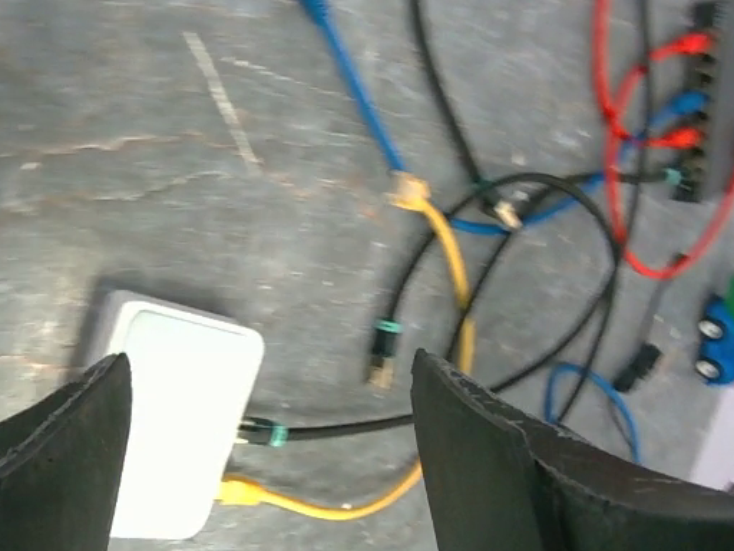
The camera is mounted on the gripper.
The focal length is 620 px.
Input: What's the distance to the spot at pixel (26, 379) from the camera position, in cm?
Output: 23.9 centimetres
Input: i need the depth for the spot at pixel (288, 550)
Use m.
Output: 0.362 metres
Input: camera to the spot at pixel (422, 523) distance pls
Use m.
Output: 0.444 metres
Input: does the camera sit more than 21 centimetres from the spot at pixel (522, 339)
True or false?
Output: True
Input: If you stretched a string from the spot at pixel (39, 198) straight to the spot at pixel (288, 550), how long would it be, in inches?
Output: 9.8 inches
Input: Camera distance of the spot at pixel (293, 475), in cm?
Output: 35.1 centimetres
